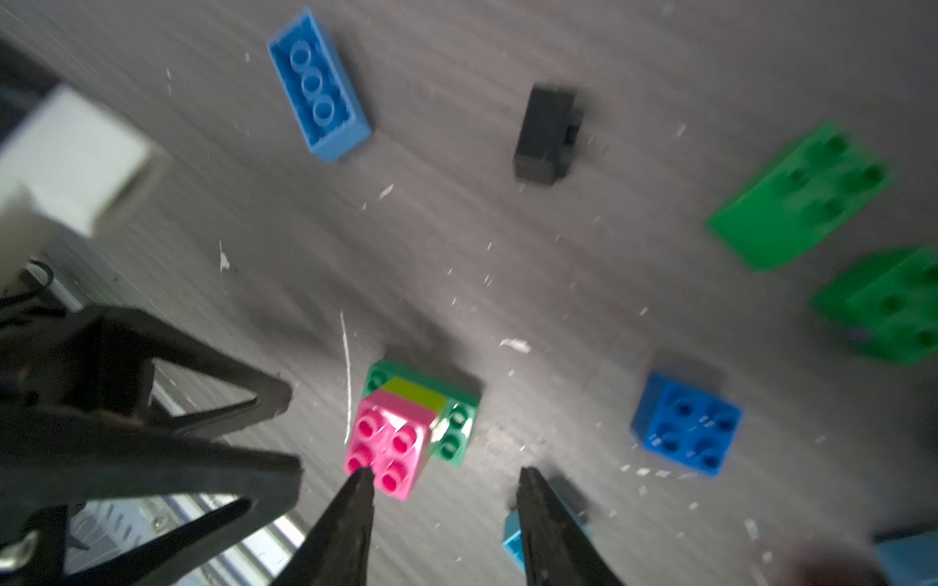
After a horizontal flip of the image, would the long blue brick near x=317, y=86 sit on the right side of the blue square?
Yes
Scanning the photo from left to right, which object comes up first: the blue square or the long blue brick near x=317, y=86?
The long blue brick
After rotating the image 180 degrees, would the long blue brick near x=317, y=86 be shown higher than the blue square?
No
